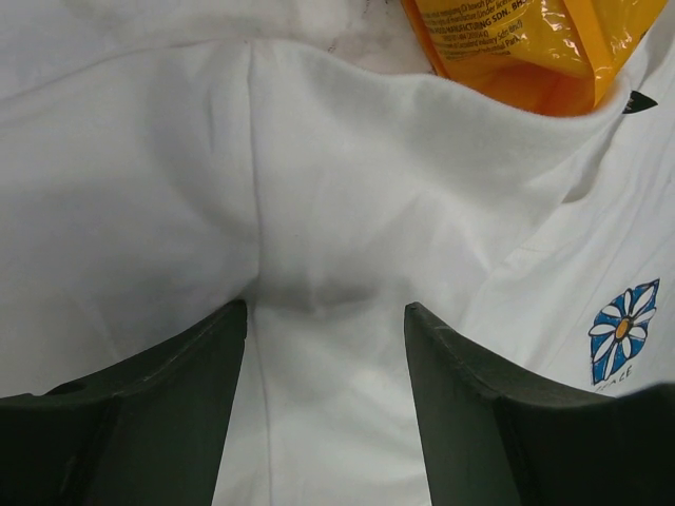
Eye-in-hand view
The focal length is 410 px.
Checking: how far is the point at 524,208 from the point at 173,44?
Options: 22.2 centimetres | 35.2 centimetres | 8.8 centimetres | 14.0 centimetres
14.0 centimetres
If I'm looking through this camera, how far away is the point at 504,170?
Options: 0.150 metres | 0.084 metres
0.150 metres
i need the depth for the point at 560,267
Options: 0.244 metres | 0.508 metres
0.244 metres
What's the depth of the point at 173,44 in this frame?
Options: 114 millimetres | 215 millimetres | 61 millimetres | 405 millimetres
114 millimetres
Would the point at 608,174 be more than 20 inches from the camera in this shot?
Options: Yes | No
No
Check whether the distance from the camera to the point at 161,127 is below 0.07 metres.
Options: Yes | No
No
